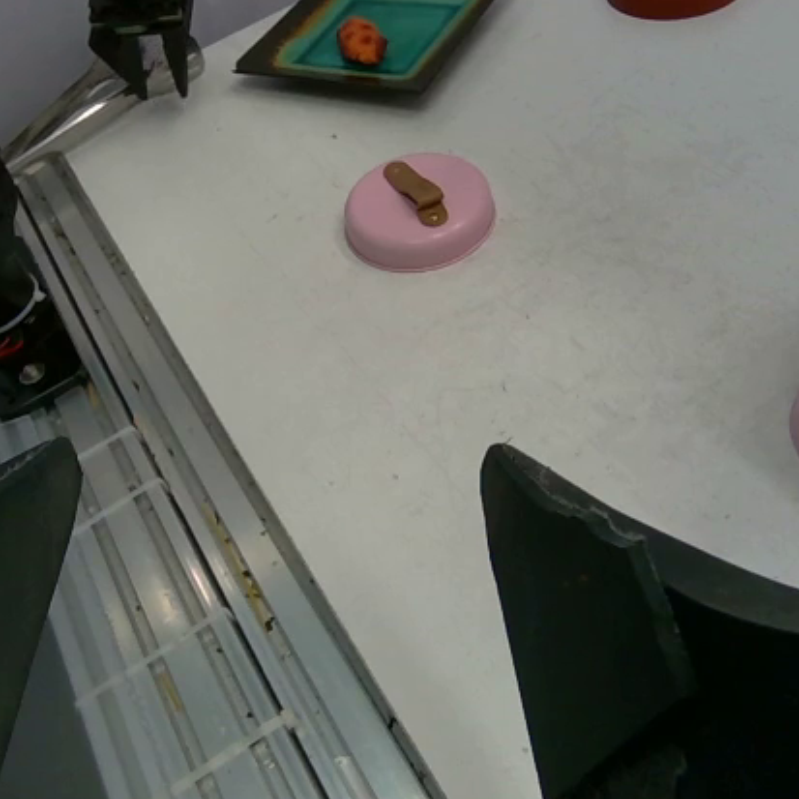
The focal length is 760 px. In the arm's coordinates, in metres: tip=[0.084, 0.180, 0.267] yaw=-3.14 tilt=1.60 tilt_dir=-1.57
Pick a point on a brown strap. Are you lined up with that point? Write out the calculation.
Brown strap: at (407, 180)
Spot straight below the gripper: (425, 776)
Error right in the image ≈ 0.026 m (measured in the arm's xy plane; from this camera angle, the point appears left of the landing spot)
Error up in the image ≈ 0.380 m
Image right, in the arm's axes = (cos(yaw), sin(yaw)) = (cos(-3.14), sin(-3.14)) = (-1.000, -0.002)
Image up, in the arm's axes = (-sin(yaw), cos(yaw)) = (0.002, -1.000)
Move = error right × image right + error up × image up = 0.026 × (-1.000, -0.002) + 0.380 × (0.002, -1.000) = (-0.025, -0.380) m
Target = tip + move = (0.084, 0.180) + (-0.025, -0.380) = (0.059, -0.200) m
Length of the move = √((-0.025)² + (-0.380)²) = 0.381 m
Lined up (within 0.02 m)? 0.381 ≥ 0.02, so no
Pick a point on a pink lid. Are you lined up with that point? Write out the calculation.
Pink lid: at (384, 229)
Spot straight below the gripper: (425, 776)
Error right in the image ≈ 0.006 m (measured in the arm's xy plane; from this camera angle, the point appears left of the landing spot)
Error up in the image ≈ 0.341 m
Image right, in the arm's axes = (cos(yaw), sin(yaw)) = (cos(-3.14), sin(-3.14)) = (-1.000, -0.002)
Image up, in the arm's axes = (-sin(yaw), cos(yaw)) = (0.002, -1.000)
Move = error right × image right + error up × image up = 0.006 × (-1.000, -0.002) + 0.341 × (0.002, -1.000) = (-0.005, -0.341) m
Target = tip + move = (0.084, 0.180) + (-0.005, -0.341) = (0.079, -0.161) m
Length of the move = √((-0.005)² + (-0.341)²) = 0.341 m
Lined up (within 0.02 m)? 0.341 ≥ 0.02, so no
